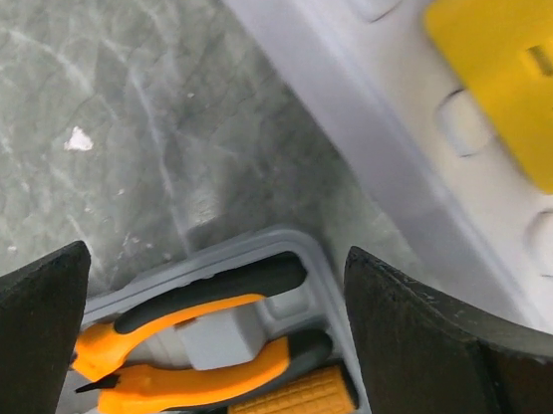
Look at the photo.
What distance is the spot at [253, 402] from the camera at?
18.4 cm.

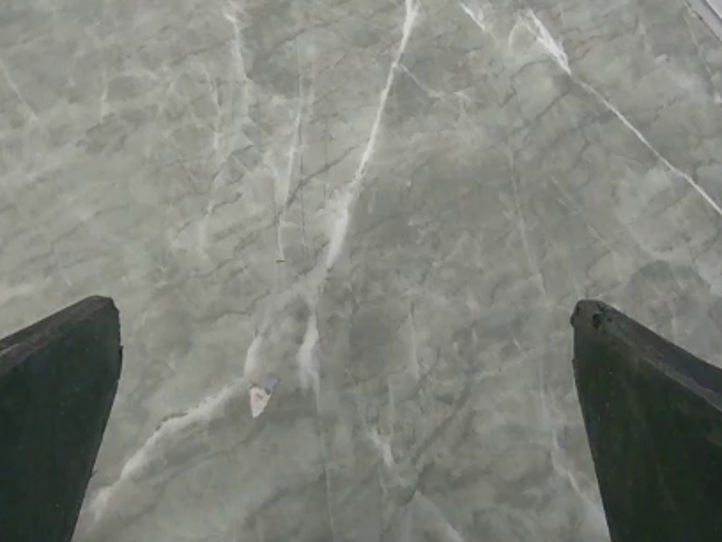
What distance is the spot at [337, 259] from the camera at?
23.4 cm.

